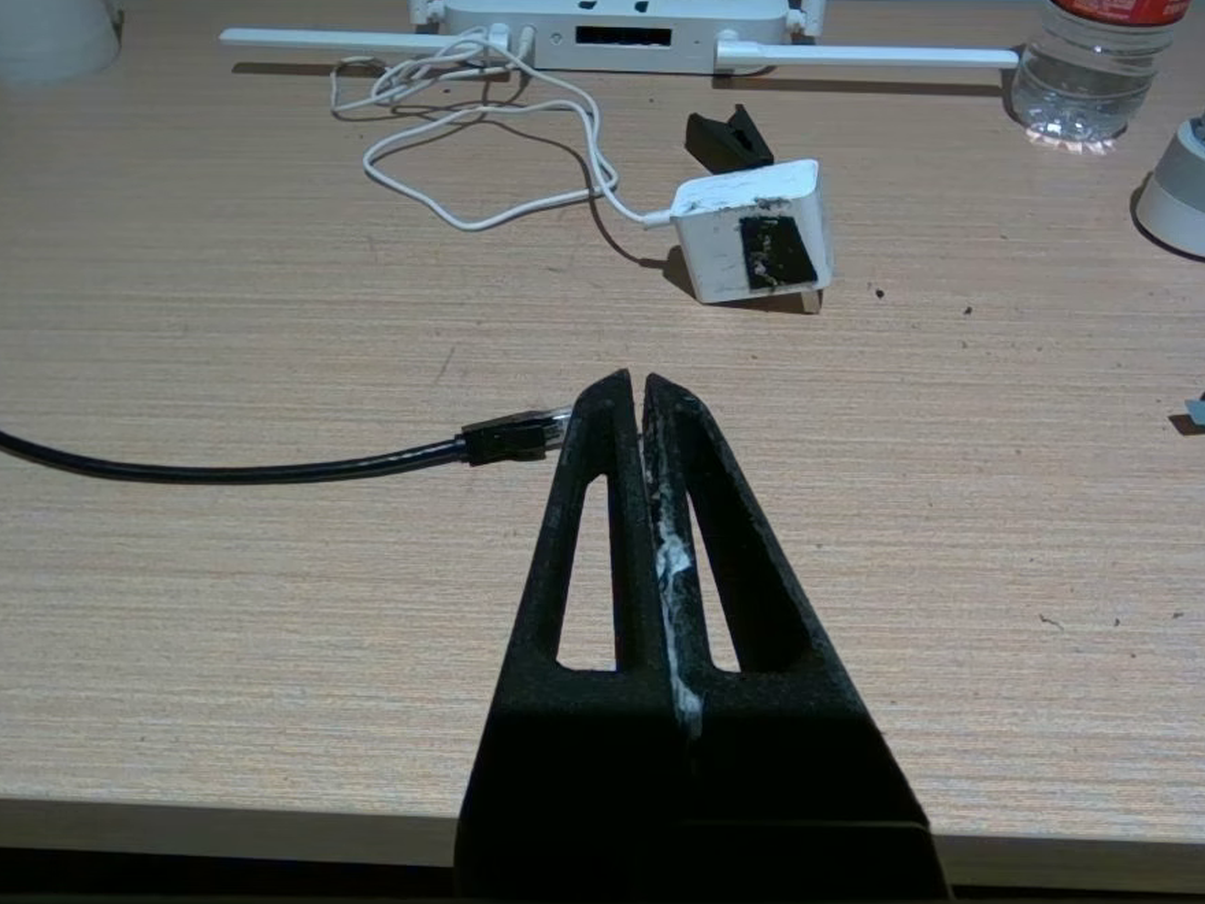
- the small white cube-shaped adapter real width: 2.3 inches
